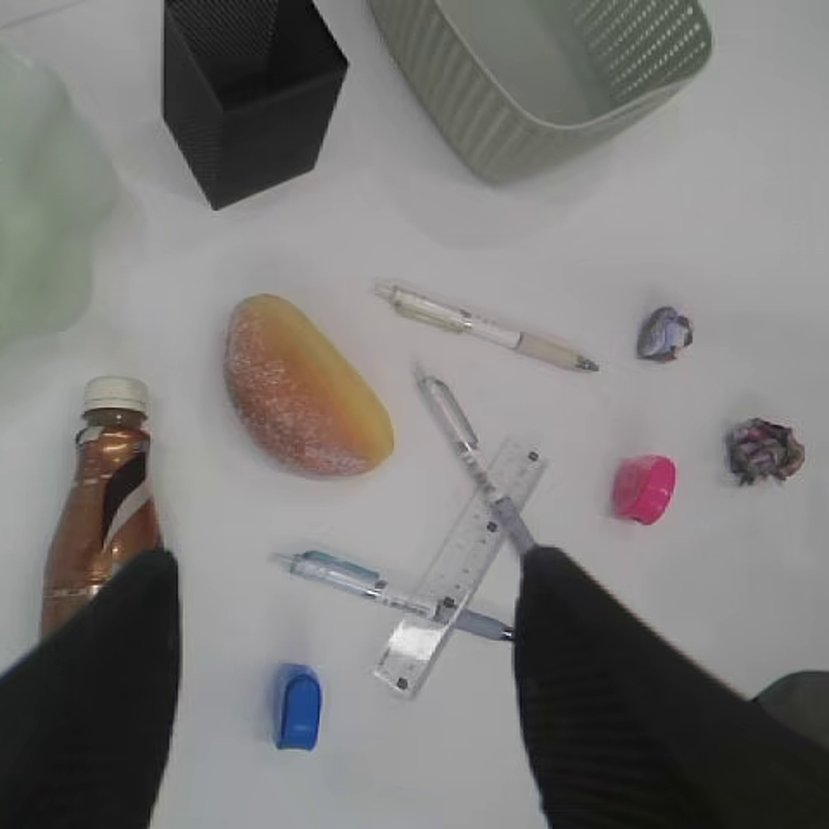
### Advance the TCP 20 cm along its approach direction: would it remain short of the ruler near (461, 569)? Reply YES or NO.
YES

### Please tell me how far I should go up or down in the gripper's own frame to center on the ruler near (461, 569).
19.5 cm down

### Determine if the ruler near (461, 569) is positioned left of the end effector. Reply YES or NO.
NO

